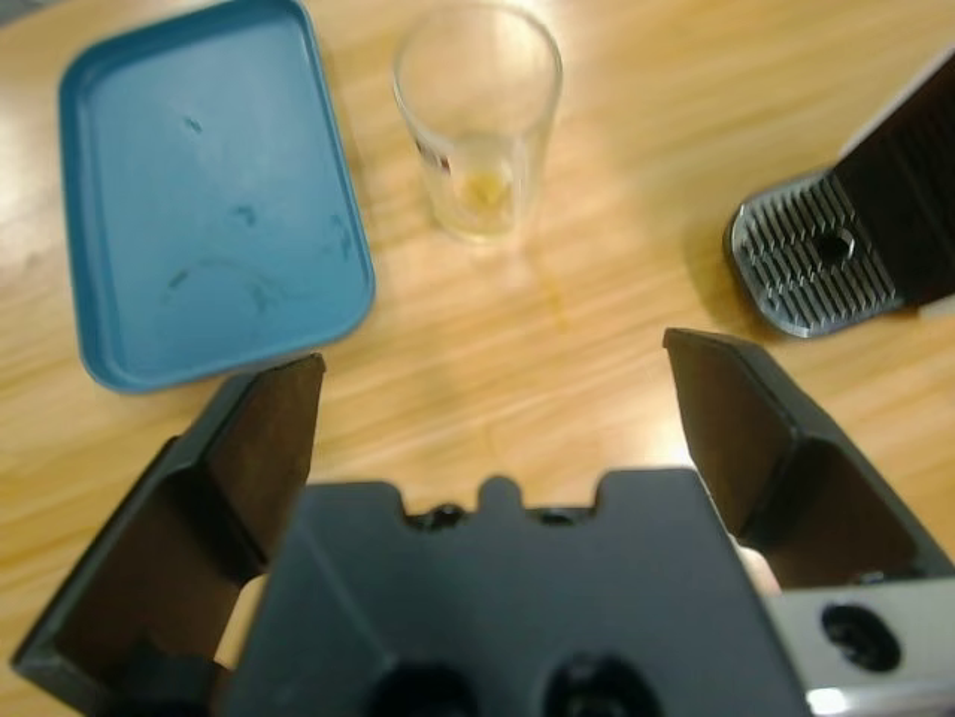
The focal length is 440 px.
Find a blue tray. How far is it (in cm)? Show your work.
Position in the image: (220, 257)
Edges: (67, 229), (343, 157)
Size in the image = √((343 − 67)² + (229 − 157)²) = 285 px
True size ≈ 16.8 cm
Distance from the camera = focal length × true size / size in the image = 440 × 16.8 / 285 = 25.9 cm
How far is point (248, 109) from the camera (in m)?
0.274
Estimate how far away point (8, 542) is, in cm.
23.9
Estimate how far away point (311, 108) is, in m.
0.272
